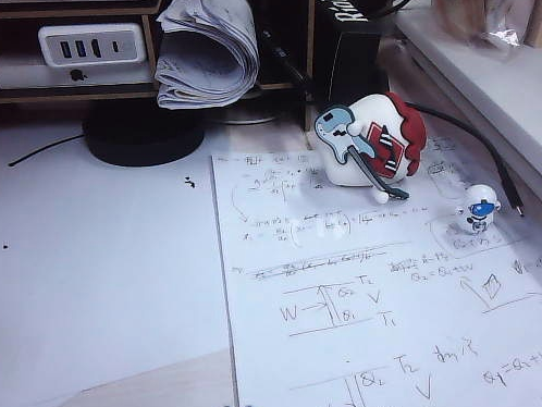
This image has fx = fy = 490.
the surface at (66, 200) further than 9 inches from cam Yes.
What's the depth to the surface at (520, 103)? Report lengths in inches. 14.5 inches.
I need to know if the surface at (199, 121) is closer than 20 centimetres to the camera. No.
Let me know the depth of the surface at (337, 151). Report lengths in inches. 13.5 inches.
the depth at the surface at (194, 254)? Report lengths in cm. 31.7 centimetres.
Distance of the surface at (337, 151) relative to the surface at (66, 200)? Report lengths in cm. 19.9 centimetres.
